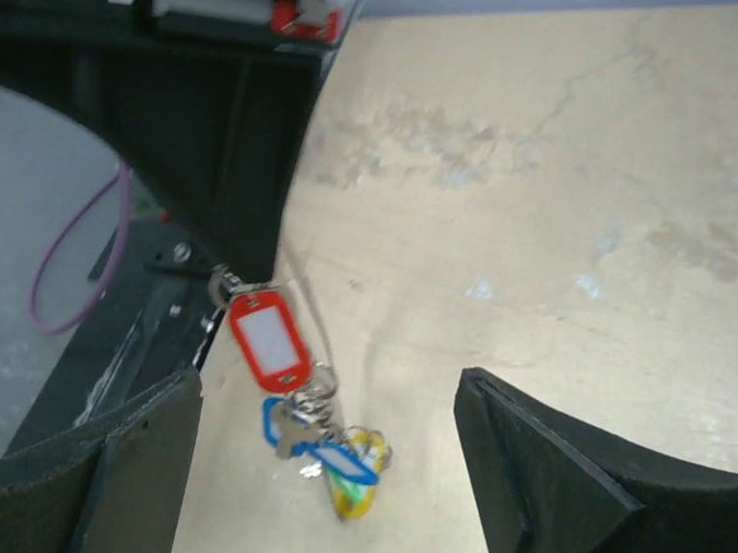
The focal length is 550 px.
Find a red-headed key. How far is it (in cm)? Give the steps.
Location: (262, 324)
Endpoints: (243, 353), (296, 328)
Apparent size = √((296 - 243)² + (353 - 328)²) = 59 px
True size ≈ 2.1 cm
Distance = focal length · true size / apparent size = 550 · 2.1 / 59 = 19.6 cm
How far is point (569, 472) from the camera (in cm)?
8.0
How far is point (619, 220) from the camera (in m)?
0.387
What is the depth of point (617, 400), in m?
0.317
